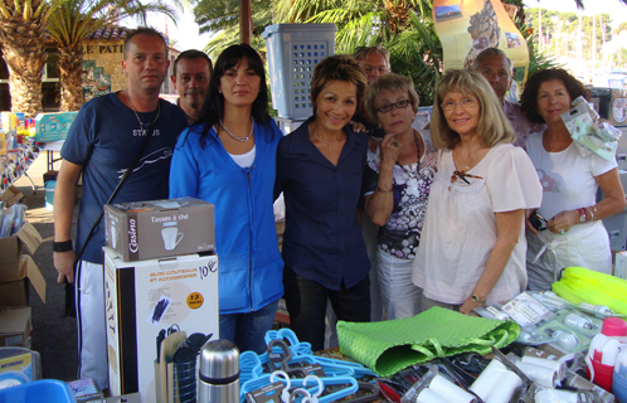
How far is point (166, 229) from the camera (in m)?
1.34
